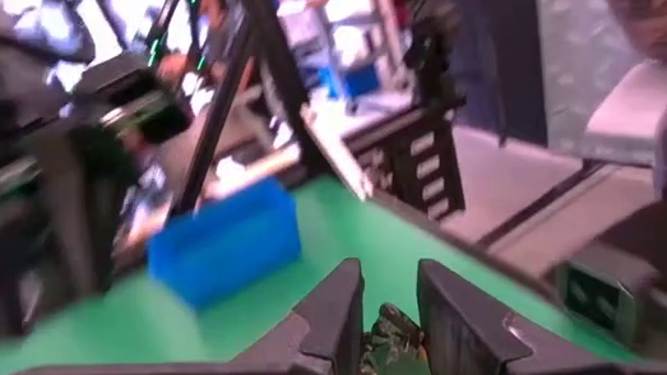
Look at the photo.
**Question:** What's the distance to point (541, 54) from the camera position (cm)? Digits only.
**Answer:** 164.4

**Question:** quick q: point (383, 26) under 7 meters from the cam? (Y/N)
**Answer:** Y

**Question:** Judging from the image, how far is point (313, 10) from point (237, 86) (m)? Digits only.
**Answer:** 2.539

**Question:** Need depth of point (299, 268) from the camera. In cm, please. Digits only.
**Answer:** 42.0

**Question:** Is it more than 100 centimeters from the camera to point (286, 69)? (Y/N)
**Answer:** N

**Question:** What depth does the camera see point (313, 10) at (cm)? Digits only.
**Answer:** 282.9

